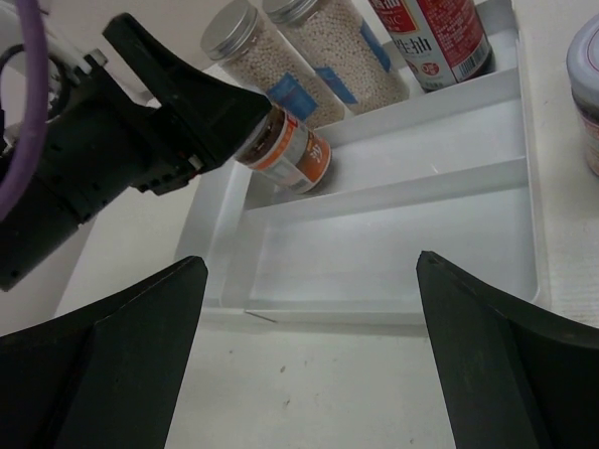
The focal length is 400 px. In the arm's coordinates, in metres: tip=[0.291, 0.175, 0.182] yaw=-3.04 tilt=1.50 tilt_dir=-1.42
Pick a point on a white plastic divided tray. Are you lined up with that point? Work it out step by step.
White plastic divided tray: pixel (430, 177)
Spot straight below the gripper: (463, 354)
Error right in the image ≈ 0.013 m (measured parallel to the ground, though from here the point appears left of the landing spot)
Error up in the image ≈ 0.120 m
Image right, in the arm's axes = (cos(yaw), sin(yaw)) = (cos(-3.04), sin(-3.04)) = (-0.995, -0.101)
Image up, in the arm's axes = (-sin(yaw), cos(yaw)) = (0.101, -0.995)
Move = error right × image right + error up × image up = 0.013 × (-0.995, -0.101) + 0.120 × (0.101, -0.995) = (-0.001, -0.121) m
Target = tip + move = (0.291, 0.175) + (-0.001, -0.121) = (0.290, 0.054) m
Distance to move = √((-0.001)² + (-0.121)²) = 0.121 m
Lined up (within 0.02 m)? 0.121 ≥ 0.02, so no
